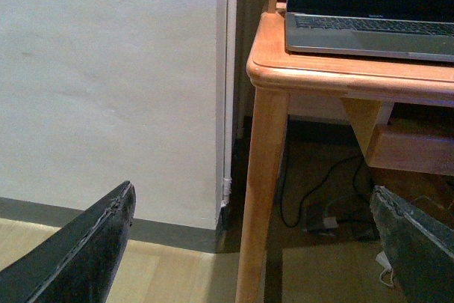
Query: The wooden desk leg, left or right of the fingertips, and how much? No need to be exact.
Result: Right by 4 cm.
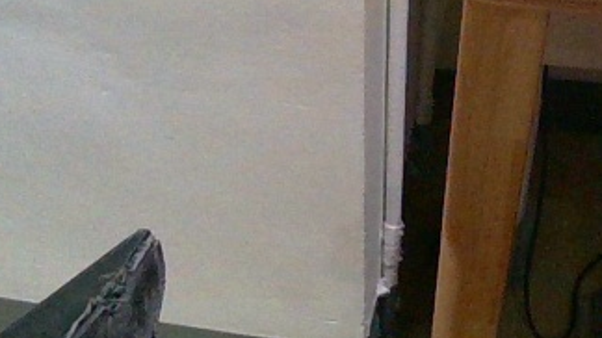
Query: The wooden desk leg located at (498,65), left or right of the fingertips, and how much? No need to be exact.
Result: Right by 4 cm.
